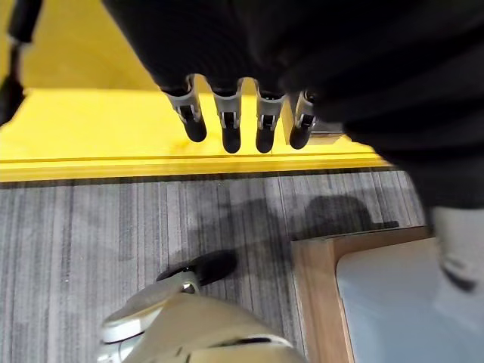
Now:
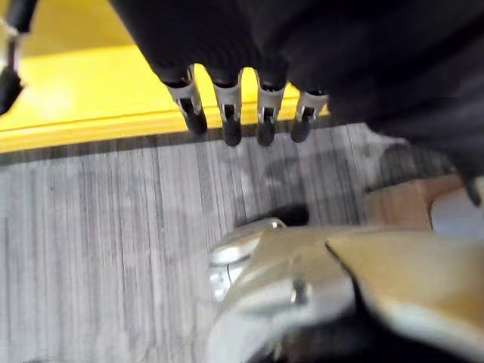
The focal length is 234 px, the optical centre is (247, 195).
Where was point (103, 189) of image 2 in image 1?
[0, 229]
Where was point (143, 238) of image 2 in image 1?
[41, 289]
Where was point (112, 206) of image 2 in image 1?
[7, 250]
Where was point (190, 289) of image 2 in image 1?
[94, 351]
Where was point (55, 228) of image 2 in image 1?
out of view
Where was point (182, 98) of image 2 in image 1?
on the gripper
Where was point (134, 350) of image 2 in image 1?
out of view
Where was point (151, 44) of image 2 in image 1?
on the gripper
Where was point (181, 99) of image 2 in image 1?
on the gripper
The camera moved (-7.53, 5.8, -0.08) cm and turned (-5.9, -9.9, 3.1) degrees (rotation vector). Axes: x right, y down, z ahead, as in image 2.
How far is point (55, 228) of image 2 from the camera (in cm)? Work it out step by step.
In image 1: out of view, so can't triangulate
Estimated depth ≈ 57.4 cm
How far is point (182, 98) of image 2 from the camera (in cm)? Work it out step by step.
In image 1: it moves with the camera, so can't triangulate
Estimated depth ≈ 12.5 cm
